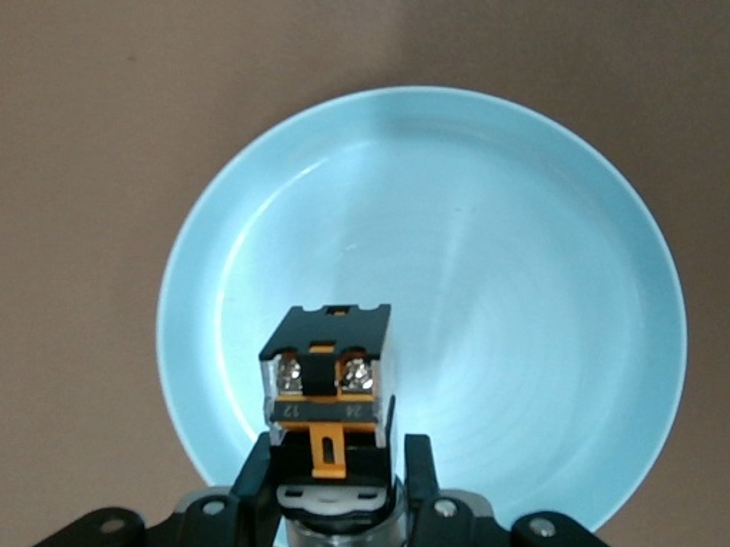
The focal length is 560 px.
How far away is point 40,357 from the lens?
230 millimetres

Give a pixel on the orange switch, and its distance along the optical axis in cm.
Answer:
(327, 370), 12.7 cm

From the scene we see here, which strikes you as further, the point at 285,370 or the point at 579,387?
the point at 579,387

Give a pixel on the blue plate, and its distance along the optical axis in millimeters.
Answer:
(516,284), 203 millimeters

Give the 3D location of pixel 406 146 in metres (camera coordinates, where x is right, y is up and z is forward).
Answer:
(0.015, 0.044, 0.194)

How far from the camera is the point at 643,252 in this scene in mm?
185

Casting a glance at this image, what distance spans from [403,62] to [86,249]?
0.14 meters

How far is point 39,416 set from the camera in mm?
235

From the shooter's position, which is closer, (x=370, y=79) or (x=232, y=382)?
(x=370, y=79)

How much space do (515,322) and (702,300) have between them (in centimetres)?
7.0

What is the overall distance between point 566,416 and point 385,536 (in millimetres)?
103

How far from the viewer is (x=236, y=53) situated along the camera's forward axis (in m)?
0.20

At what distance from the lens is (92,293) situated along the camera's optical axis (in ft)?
0.73

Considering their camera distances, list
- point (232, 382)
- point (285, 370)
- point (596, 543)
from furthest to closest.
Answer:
point (232, 382) → point (285, 370) → point (596, 543)

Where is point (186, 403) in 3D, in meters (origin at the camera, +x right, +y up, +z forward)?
(-0.068, -0.049, 0.211)

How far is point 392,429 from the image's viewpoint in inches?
5.62

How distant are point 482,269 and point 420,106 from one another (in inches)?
2.46

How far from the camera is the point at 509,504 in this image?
0.22 m

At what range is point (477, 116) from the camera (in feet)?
0.60
